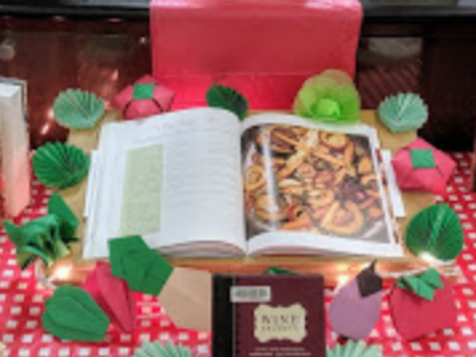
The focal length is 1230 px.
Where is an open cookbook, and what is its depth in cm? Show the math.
Pixel: (238, 186)
Endpoints: (88, 183), (388, 197)
Size in pixels = √((388 − 88)² + (197 − 183)²) = 300 px
Actual size ≈ 45.0 cm
Distance = focal length × actual size / size in pixels = 1230 × 45.0 / 300 = 184.5 cm
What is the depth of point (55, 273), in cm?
176.9
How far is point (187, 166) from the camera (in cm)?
183.7
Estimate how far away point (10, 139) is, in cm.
186.6
